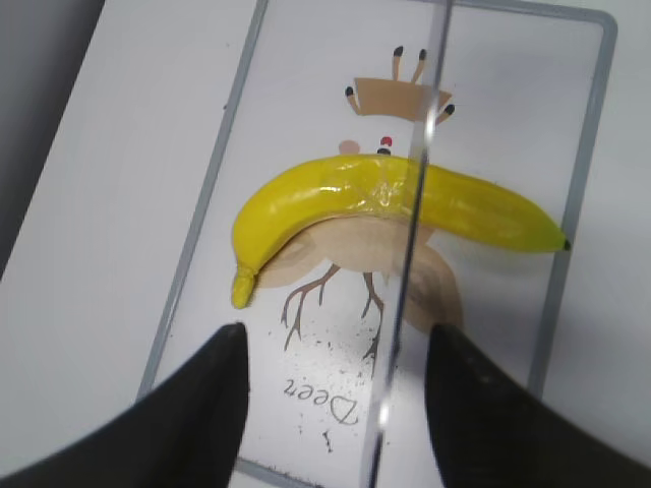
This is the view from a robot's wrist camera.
### In a 180-degree rotated copy of this photo, is the gripper to the left of the blade seen at <423, 129>?
No.

### To tap the blade seen at <423, 129> on the edge farthest from the gripper, which edge should the gripper aim for, right or left as seen by the camera?
Right.

